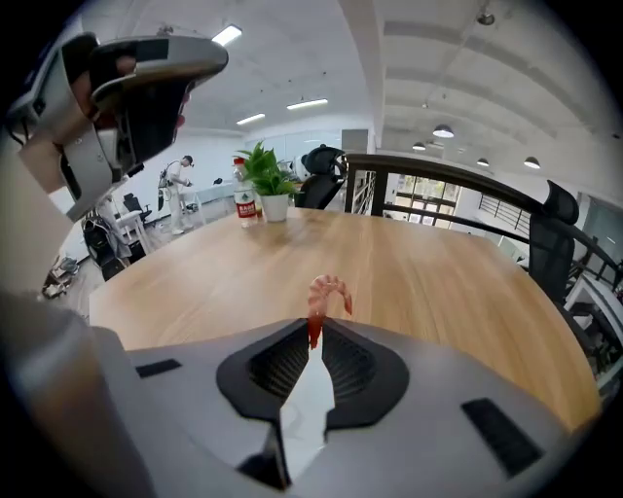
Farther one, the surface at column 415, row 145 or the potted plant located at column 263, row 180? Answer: the surface at column 415, row 145
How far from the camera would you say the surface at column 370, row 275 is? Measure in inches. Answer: approx. 10.6in
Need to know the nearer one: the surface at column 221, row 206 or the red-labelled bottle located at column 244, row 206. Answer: the red-labelled bottle located at column 244, row 206
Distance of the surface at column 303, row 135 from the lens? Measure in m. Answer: approx. 4.495m
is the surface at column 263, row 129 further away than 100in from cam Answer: yes
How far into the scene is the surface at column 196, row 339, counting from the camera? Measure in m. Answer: approx. 0.144m
